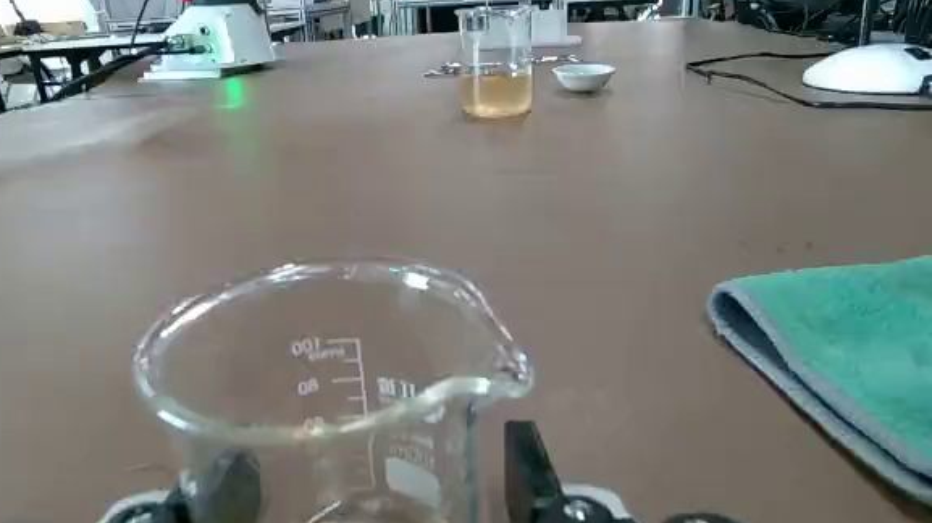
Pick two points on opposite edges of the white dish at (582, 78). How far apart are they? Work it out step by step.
Real size ≈ 5.6 cm
Edge pixels: (558, 78), (609, 78)
Size in pixels = 609 - 558 = 51 px
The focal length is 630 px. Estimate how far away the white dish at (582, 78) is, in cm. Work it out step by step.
Depth = focal length × real size / size in pixels = 630 × 5.6 / 51 = 69.2 cm
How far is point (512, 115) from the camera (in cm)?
61.0
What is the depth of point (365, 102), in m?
0.74
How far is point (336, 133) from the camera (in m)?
0.60
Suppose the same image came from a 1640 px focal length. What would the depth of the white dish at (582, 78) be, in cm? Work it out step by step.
Depth = focal length × real size / size in pixels = 1640 × 5.6 / 51 = 180.1 cm
